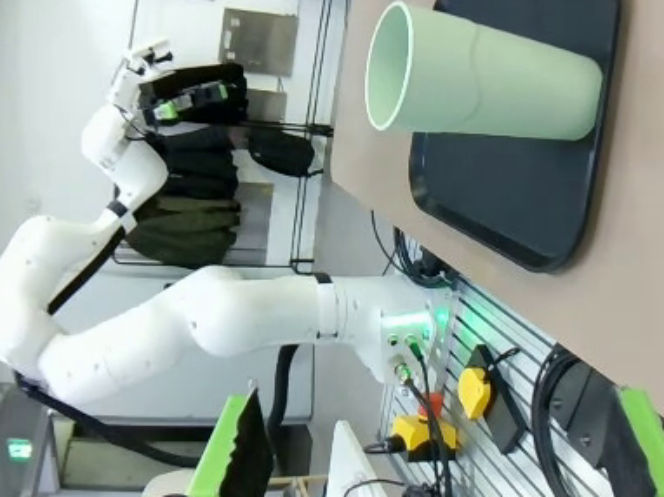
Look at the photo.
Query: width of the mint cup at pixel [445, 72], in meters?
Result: About 0.071 m
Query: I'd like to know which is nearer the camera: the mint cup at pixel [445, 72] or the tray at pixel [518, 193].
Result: The mint cup
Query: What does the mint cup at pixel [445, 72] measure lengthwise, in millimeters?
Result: About 172 mm
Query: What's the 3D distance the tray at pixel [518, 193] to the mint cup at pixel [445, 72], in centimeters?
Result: About 19.5 cm
